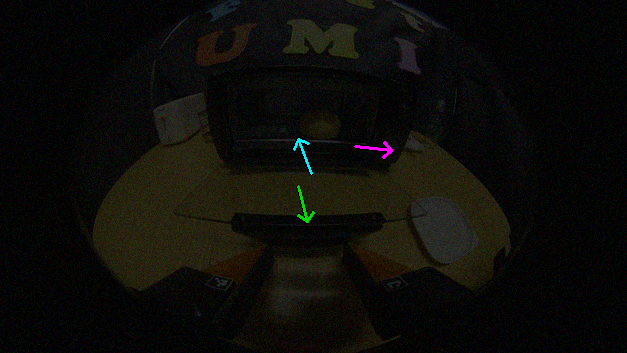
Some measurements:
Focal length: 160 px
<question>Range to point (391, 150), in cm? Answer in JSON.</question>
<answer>{"estimate_cm": 22.5}</answer>
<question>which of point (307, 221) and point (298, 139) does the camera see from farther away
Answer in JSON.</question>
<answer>{"estimate": "point (298, 139)"}</answer>
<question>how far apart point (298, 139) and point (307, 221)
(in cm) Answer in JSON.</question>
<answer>{"estimate_cm": 17.3}</answer>
